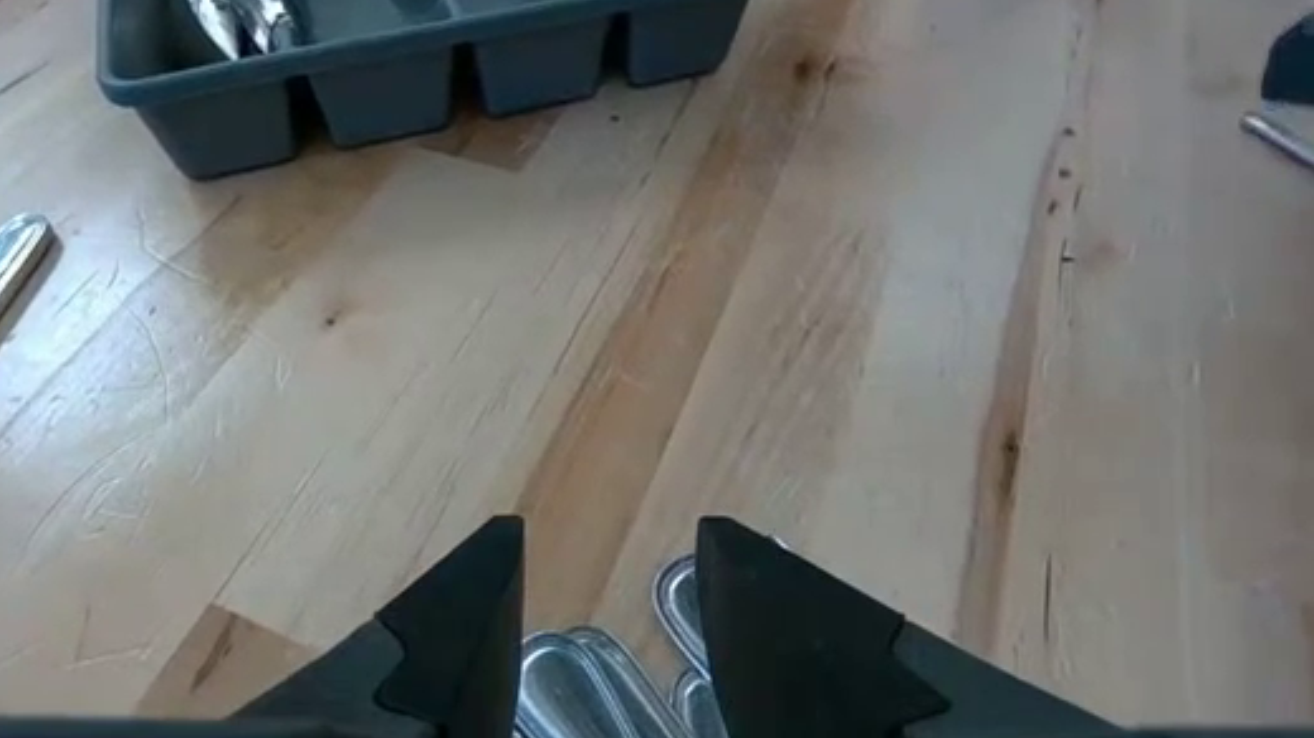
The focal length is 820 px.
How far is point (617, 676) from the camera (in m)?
0.179
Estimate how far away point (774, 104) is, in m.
0.316
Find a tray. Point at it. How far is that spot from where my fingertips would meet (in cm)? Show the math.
Where the fingertips would meet: at (614, 557), depth ≈ 11.0 cm
Tray: at (536, 18), depth ≈ 27.8 cm
Forward = object depth − fingertip depth = 27.8 − 11.0 = 16.8 cm
Right of the fingertips ≈ -1.1 cm
Down from the fingertips ≈ -15.4 cm
Total distance = √(forward² + right² + down²) = √(16.8² + (-1.1)² + (-15.4)²) = 22.8 cm
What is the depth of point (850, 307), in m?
0.249
